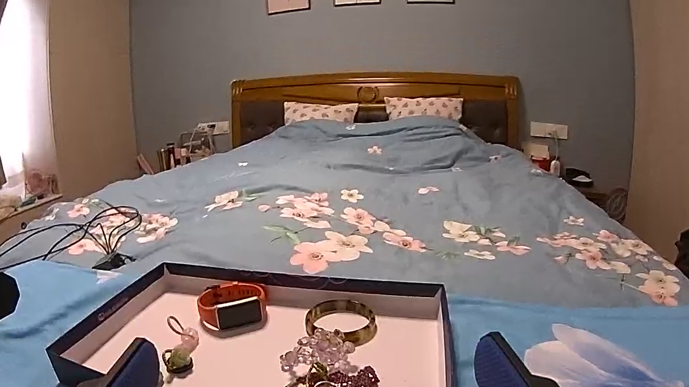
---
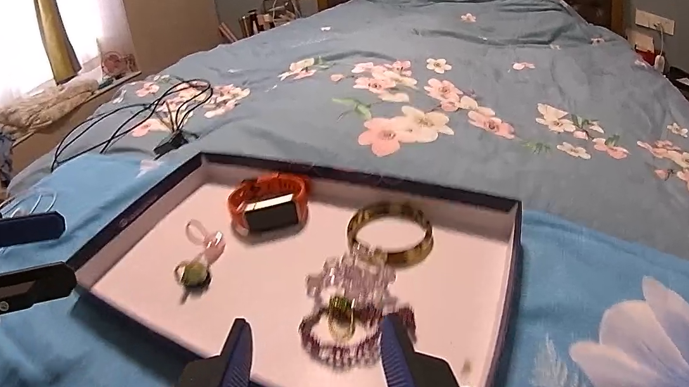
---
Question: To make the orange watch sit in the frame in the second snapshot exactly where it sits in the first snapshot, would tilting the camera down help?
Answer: No.

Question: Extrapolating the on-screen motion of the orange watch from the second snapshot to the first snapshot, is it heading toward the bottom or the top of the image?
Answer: The bottom.

